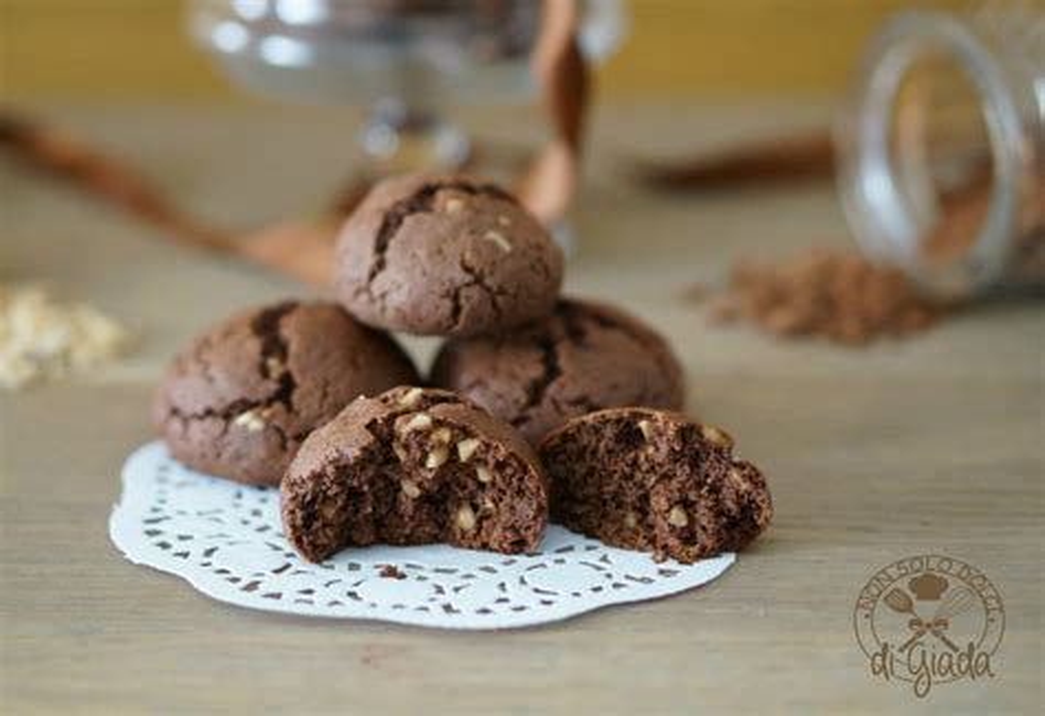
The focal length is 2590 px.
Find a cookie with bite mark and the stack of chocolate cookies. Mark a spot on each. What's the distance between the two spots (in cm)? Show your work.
Cookie with bite mark: pixel (413, 479), depth ≈ 46.3 cm
Stack of chocolate cookies: pixel (475, 406), depth ≈ 46.8 cm
Offset in the image plane ≈ 1.7 cm
Depth offset = 46.8 − 46.3 = 0.5 cm
Distance = √(offset in the image plane² + depth offset²) = √(1.7² + 0.5²) = 1.8 cm
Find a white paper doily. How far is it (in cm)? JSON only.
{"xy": [356, 580], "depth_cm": 45.6}
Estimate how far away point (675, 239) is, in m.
0.670
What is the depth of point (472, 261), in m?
0.482
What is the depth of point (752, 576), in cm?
46.1
